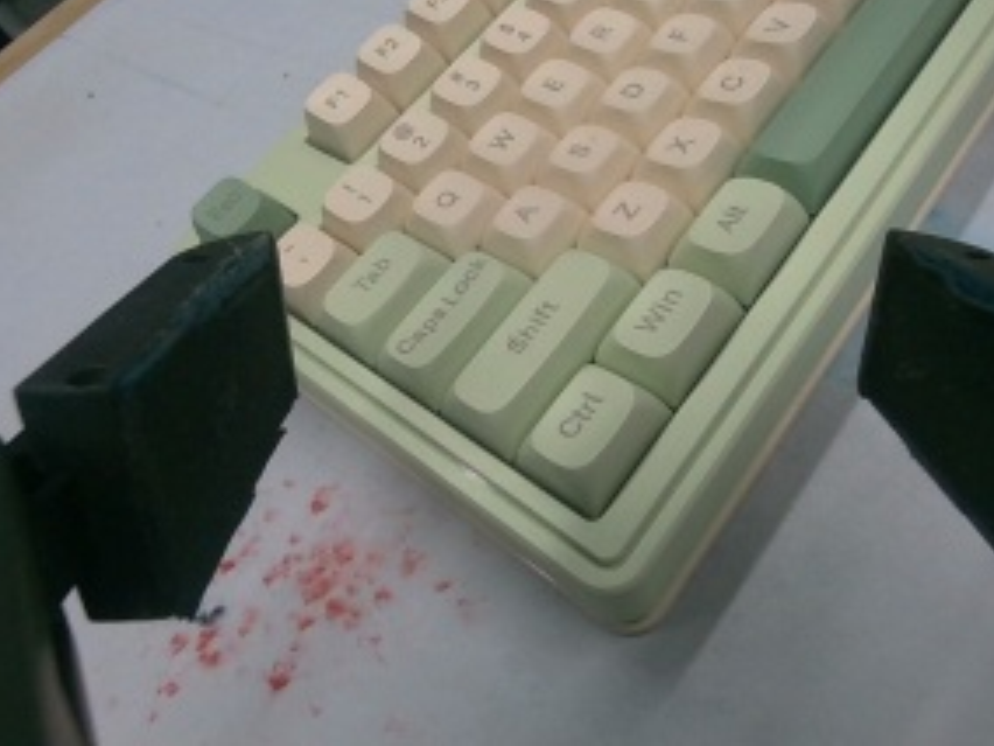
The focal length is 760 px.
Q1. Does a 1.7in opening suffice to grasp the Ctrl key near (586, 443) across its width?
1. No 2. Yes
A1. 2

